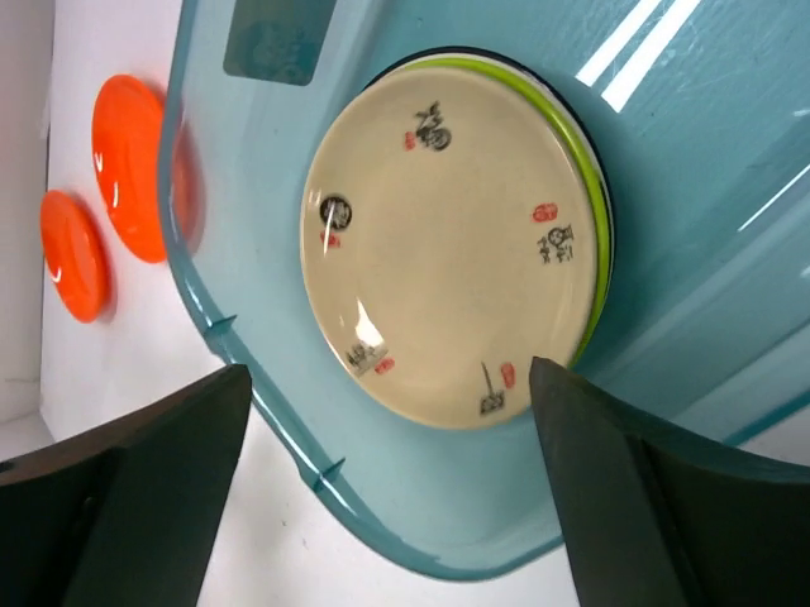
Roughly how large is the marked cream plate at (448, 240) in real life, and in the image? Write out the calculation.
True size ≈ 14.6 cm
Opposite edges: (449, 68), (449, 428)
Apparent size = 428 − 68 = 360 px
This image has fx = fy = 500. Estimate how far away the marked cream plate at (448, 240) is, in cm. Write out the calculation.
Distance = focal length × true size / apparent size = 500 × 14.6 / 360 = 20.3 cm
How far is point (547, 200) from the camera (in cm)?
18.4
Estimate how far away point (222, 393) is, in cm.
12.7
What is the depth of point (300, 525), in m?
0.416
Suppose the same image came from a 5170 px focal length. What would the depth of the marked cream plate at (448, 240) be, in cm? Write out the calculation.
Distance = focal length × true size / apparent size = 5170 × 14.6 / 360 = 209.7 cm
